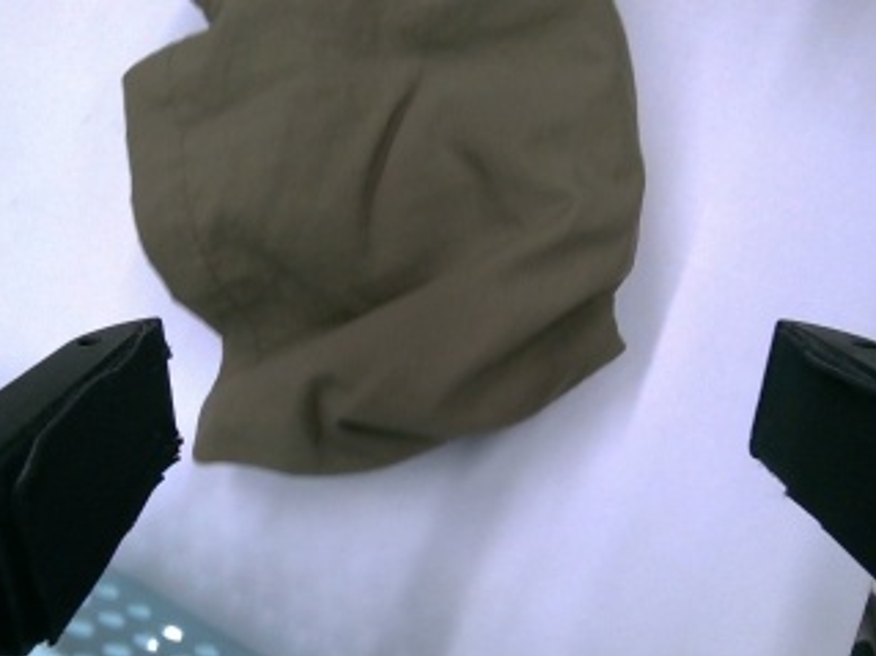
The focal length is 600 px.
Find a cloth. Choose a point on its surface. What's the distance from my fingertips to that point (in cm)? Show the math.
Where the fingertips would meet: pixel (471, 363), depth ≈ 11.2 cm
Cloth: pixel (385, 218), depth ≈ 18.4 cm
Ahead = object depth - fingertip depth = 18.4 - 11.2 = 7.2 cm
Right of the fingertips ≈ -2.0 cm
Down from the fingertips ≈ -4.1 cm
Distance = √(ahead² + right² + down²) = √(7.2² + (-2.0)² + (-4.1)²) = 8.5 cm
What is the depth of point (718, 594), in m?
0.195
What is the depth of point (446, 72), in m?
0.191
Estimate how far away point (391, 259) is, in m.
0.185
